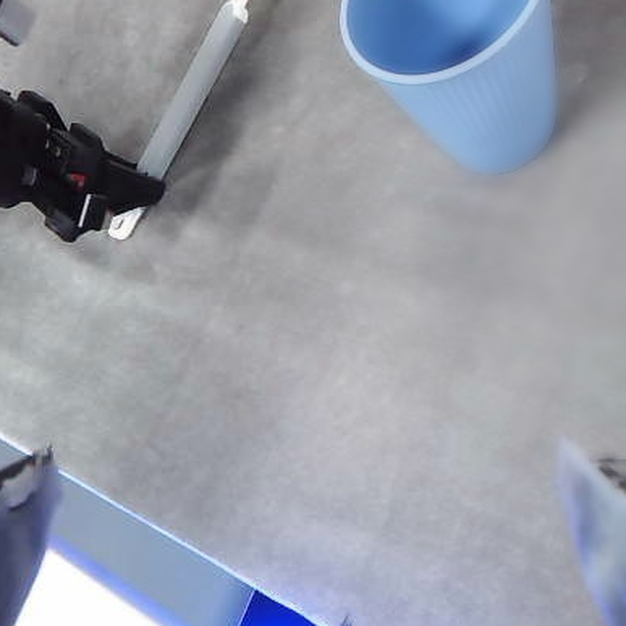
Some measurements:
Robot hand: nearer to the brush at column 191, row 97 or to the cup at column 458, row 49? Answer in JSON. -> {"value": "cup"}
